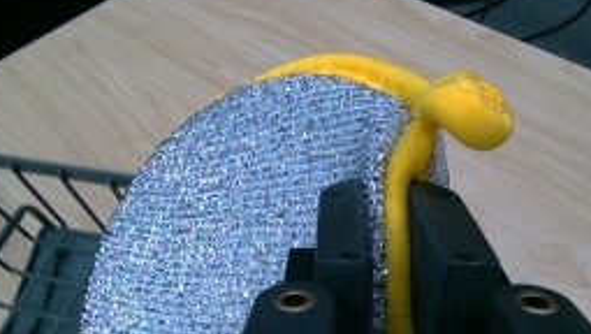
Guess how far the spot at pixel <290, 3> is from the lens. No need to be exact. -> Relative to the camera, the spot at pixel <290, 3> sits at a depth of 19 inches.
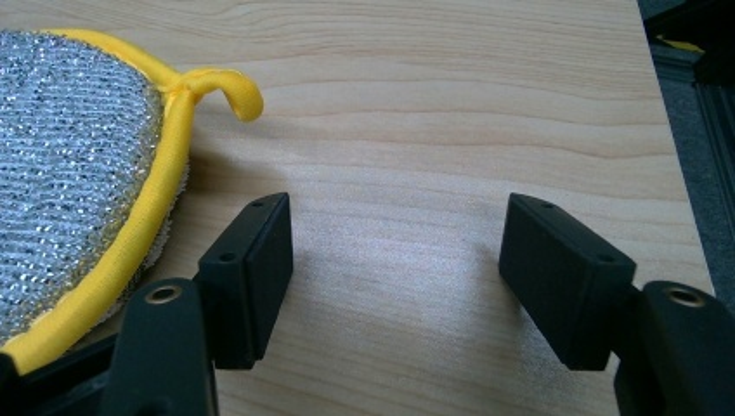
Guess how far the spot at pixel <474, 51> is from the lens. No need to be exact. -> Relative to the camera, the spot at pixel <474, 51> sits at a depth of 6 inches.
